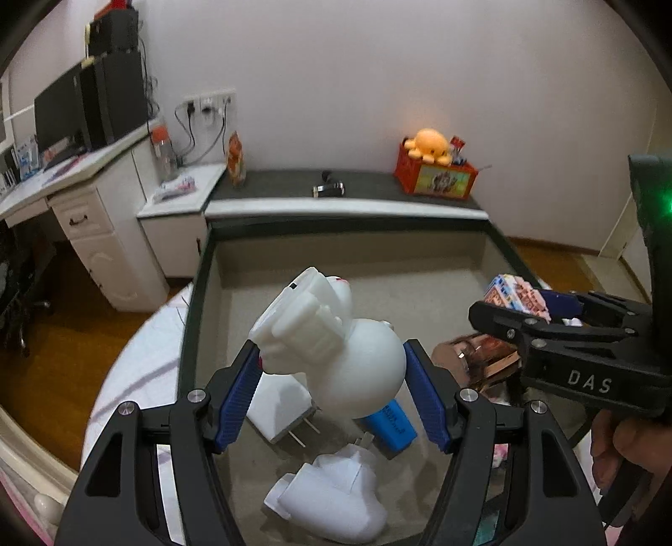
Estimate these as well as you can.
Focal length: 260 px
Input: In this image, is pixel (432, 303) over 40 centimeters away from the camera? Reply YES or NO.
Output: NO
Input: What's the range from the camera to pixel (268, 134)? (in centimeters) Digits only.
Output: 98.5
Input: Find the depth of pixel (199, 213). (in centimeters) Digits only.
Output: 81.7
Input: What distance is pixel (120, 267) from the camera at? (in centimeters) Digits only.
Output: 76.9
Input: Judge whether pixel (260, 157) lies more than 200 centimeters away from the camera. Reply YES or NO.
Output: NO
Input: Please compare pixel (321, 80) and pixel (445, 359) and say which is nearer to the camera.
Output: pixel (445, 359)
